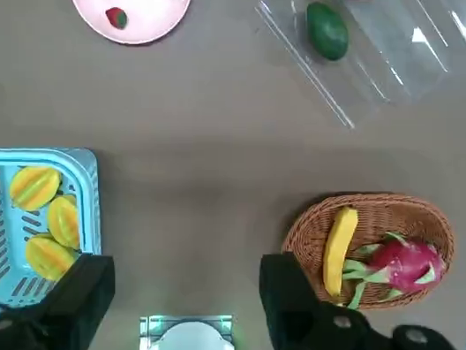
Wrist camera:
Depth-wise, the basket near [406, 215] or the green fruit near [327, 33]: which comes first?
Between the basket near [406, 215] and the green fruit near [327, 33], the one closer to the camera is the green fruit.

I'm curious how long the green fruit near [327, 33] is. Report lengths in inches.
At its longest, the green fruit near [327, 33] measures roughly 3.4 in.

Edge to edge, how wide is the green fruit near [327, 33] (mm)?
Measured across, the green fruit near [327, 33] comes to 60 mm.

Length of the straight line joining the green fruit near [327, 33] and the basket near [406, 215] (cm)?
The estimated distance from the basket near [406, 215] to the green fruit near [327, 33] is 41.1 cm.

